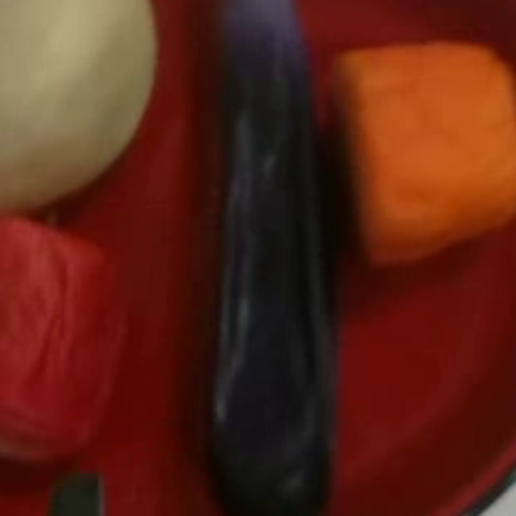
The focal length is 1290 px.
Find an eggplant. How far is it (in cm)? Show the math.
Position in the image: (273, 408)
Edges: (223, 216), (326, 216)
Size in pixels = 326 - 223 = 103 px
Actual size ≈ 3.0 cm
Depth = focal length · actual size / size in pixels = 1290 · 3.0 / 103 = 37.6 cm
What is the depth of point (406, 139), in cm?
35.4
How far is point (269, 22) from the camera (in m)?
0.39
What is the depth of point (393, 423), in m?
0.39
